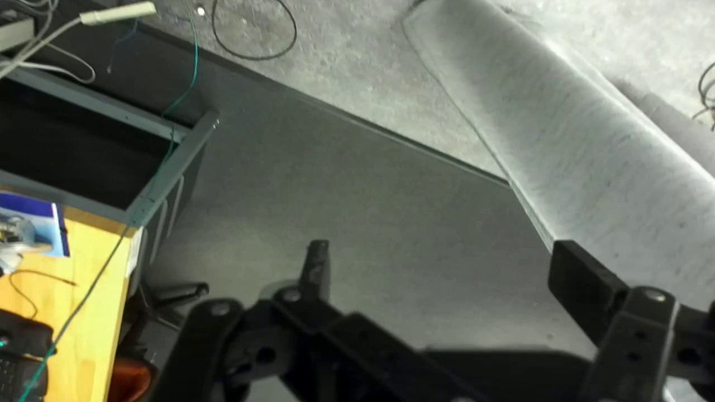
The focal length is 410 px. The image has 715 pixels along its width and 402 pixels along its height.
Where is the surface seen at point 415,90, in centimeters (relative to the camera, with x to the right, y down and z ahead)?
(22.5, -44.9, 165.2)

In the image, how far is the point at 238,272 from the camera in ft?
7.261

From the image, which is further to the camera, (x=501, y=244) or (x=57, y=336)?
(x=501, y=244)

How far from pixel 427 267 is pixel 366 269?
0.318 meters

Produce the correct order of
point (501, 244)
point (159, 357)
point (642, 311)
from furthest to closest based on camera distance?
1. point (159, 357)
2. point (501, 244)
3. point (642, 311)

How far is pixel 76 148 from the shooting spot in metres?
1.544

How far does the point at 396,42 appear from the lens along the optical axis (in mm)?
1547

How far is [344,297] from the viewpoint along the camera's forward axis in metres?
2.277

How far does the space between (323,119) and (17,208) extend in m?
1.067

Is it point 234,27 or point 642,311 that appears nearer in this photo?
point 642,311

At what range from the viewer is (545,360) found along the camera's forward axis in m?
0.092

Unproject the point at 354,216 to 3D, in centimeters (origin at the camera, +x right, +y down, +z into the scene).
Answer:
(-2.1, 6.9, 198.5)

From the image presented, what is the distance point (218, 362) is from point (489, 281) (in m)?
2.215

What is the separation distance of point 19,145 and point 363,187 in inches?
51.70

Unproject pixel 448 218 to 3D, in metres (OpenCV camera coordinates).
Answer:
(0.424, 0.079, 1.958)

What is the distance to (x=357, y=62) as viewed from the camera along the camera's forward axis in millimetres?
1603

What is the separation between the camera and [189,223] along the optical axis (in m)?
2.058

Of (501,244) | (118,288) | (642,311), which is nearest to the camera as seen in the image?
(642,311)

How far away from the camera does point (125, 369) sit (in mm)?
1852

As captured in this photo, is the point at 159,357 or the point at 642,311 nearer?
the point at 642,311

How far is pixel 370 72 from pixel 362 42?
118mm

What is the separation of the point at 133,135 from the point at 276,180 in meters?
0.610

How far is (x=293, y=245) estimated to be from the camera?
2097mm
